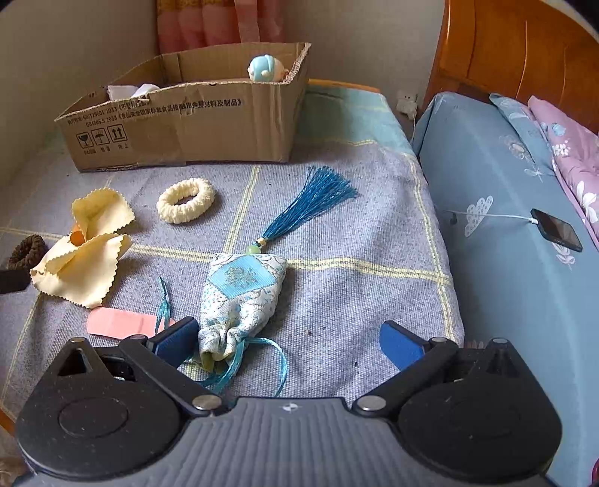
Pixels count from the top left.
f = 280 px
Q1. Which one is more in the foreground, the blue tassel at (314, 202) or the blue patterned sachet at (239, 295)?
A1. The blue patterned sachet.

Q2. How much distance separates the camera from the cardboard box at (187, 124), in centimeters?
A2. 20.9 cm.

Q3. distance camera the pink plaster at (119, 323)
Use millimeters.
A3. 150 mm.

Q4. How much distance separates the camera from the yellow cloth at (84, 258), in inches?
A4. 6.3 in.

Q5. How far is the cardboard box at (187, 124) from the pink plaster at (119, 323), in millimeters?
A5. 167 mm.

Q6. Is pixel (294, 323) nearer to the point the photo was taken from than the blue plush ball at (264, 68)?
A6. Yes.

